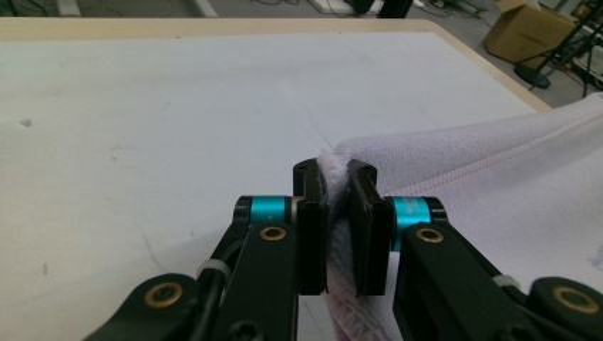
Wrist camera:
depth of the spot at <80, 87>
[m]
0.219 meters
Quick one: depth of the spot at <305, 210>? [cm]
7.8 centimeters
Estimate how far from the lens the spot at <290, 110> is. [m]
0.265 meters
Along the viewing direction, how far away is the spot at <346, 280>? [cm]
8.5 centimeters
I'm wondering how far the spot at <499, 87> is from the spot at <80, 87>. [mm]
476 millimeters
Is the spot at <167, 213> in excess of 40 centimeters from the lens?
no
